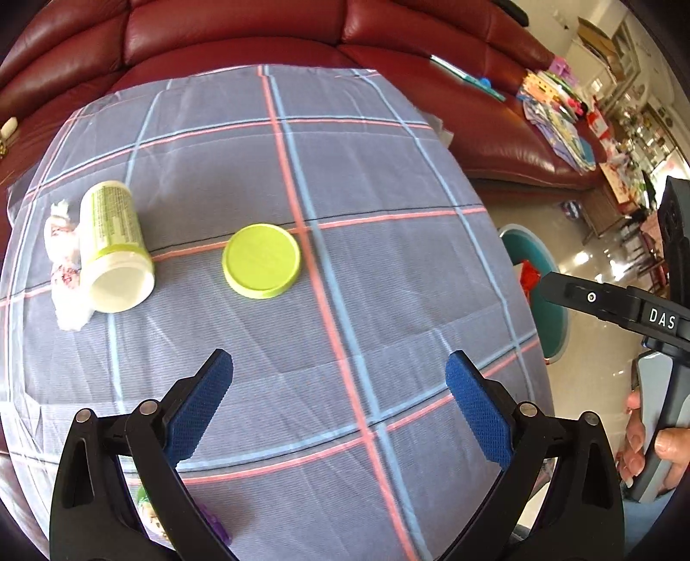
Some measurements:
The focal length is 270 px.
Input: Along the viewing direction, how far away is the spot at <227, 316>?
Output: Approximately 0.168 m.
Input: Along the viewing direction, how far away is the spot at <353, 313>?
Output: Approximately 0.190 m.
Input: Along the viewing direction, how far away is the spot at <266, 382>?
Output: Approximately 0.158 m.
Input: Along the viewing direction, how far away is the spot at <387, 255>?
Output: Approximately 0.216 m.
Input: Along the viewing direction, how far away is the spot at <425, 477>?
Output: Approximately 0.151 m.
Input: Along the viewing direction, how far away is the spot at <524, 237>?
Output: Approximately 0.376 m.
